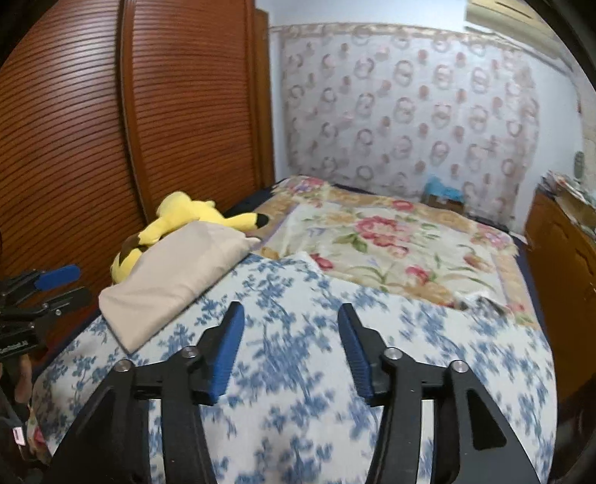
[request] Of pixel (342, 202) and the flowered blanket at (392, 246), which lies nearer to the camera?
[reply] flowered blanket at (392, 246)
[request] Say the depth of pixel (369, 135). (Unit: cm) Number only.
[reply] 176.9
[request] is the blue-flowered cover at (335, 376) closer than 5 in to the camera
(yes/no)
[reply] No
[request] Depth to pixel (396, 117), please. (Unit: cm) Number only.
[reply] 158.6
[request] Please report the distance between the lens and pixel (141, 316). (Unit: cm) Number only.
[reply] 25.0
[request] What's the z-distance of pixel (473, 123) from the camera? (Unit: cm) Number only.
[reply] 127.2
